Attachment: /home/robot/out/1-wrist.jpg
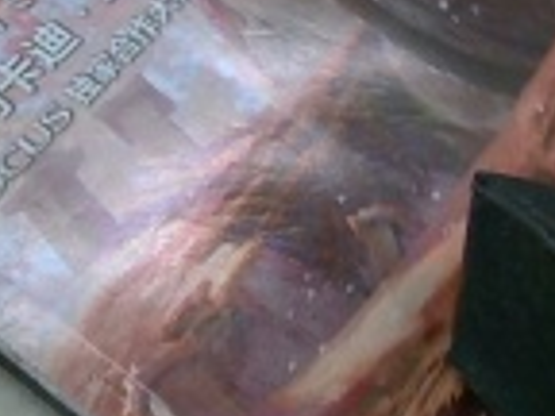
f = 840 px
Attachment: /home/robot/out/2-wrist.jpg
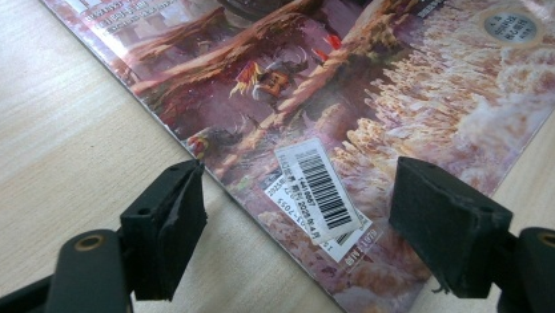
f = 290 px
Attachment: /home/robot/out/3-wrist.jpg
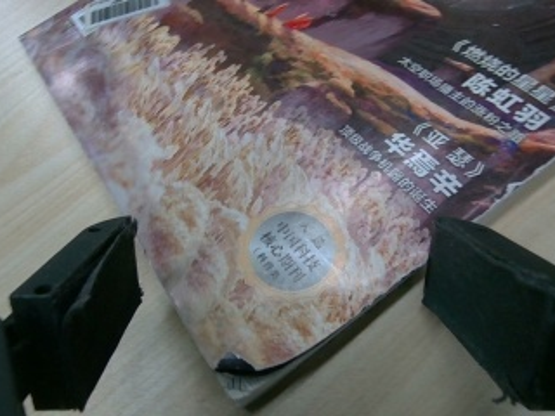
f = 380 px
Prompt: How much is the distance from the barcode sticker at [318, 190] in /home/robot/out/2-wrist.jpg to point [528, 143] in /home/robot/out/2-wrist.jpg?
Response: 91mm

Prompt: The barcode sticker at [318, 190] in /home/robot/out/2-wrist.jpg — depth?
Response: 108mm

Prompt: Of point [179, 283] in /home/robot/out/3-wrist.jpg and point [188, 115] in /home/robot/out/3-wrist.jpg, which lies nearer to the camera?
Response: Point [179, 283] in /home/robot/out/3-wrist.jpg

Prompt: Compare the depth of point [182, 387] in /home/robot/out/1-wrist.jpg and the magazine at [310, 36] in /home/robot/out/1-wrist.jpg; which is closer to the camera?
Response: Point [182, 387] in /home/robot/out/1-wrist.jpg

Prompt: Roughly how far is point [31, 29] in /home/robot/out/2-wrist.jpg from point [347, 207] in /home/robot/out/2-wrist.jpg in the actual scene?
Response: 195mm

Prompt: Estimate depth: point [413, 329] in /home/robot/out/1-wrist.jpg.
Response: 113mm

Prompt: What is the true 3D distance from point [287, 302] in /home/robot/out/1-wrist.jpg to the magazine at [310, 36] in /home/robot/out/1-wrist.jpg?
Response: 43mm

